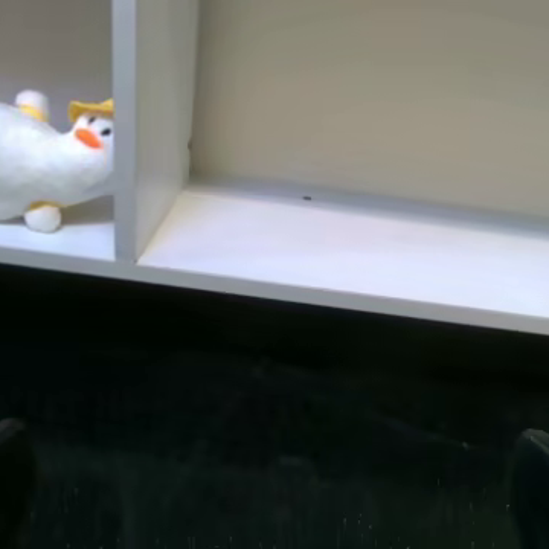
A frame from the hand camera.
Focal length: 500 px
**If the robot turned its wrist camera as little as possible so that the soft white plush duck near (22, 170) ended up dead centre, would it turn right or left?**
Left

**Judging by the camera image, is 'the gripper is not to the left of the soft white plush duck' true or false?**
True

